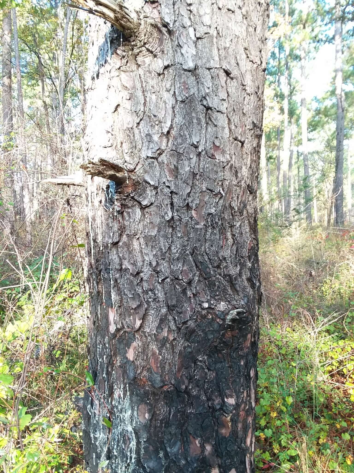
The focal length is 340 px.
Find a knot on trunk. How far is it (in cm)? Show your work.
Pixel: (108, 171)
Opposite edges: (81, 164), (136, 179)
Apparent size = √((136 − 81)² + (179 − 164)²) = 57 px
True size ≈ 11.9 cm
Distance from the camera = focal length × true size / apparent size = 340 × 11.9 / 57 = 71.0 cm
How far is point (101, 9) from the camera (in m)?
0.660
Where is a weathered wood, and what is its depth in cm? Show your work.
Pixel: (64, 180)
Opposite edges: (39, 181), (82, 179)
Apparent size = √((82 − 39)² + (181 − 179)²) = 43 px
True size ≈ 12.0 cm
Distance from the camera = focal length × true size / apparent size = 340 × 12.0 / 43 = 94.9 cm
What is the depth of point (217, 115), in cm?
78.9
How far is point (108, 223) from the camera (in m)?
0.812
